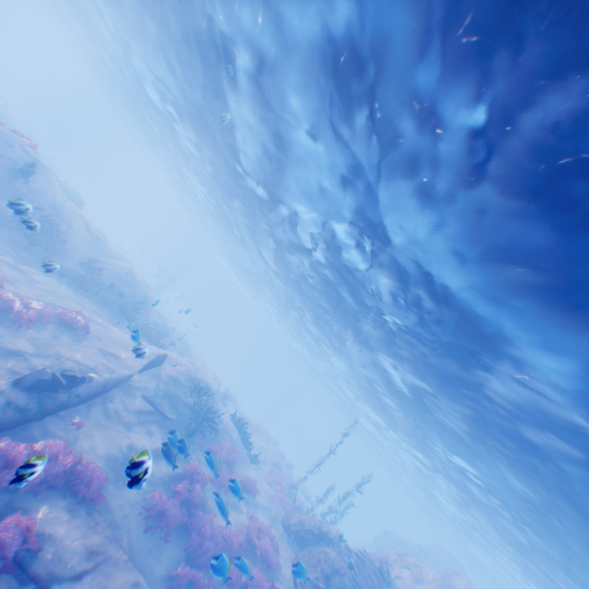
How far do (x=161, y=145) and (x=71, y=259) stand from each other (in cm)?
2529

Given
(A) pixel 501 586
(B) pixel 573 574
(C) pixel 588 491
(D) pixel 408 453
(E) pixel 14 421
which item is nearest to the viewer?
(E) pixel 14 421

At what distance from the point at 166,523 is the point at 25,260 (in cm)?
1385

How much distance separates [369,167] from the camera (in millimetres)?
9625

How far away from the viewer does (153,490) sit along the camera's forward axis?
1043 cm

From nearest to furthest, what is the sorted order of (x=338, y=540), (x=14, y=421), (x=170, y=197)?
(x=14, y=421) → (x=338, y=540) → (x=170, y=197)

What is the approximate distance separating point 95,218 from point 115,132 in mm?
49004

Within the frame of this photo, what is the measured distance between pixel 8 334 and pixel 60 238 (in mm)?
9466

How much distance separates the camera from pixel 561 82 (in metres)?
4.85

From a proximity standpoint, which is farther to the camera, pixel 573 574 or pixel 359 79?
pixel 573 574

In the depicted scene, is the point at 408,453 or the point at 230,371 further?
the point at 230,371

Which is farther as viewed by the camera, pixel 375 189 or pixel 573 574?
pixel 573 574

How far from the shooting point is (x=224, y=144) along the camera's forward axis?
19.0 meters

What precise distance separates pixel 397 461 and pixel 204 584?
35639 mm

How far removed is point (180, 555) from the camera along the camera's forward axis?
9.98m

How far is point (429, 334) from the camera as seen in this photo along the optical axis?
13.0 metres

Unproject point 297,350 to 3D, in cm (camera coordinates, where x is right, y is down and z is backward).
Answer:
(55, 953, -5041)

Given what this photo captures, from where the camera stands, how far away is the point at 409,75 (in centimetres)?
678

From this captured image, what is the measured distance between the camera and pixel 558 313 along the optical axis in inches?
292

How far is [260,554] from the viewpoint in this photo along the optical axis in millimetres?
12344

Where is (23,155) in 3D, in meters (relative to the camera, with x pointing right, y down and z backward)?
(-14.18, -7.25, -15.41)

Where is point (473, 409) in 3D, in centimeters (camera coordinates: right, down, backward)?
(846, 546, -1392)

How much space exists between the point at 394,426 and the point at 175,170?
40460 mm
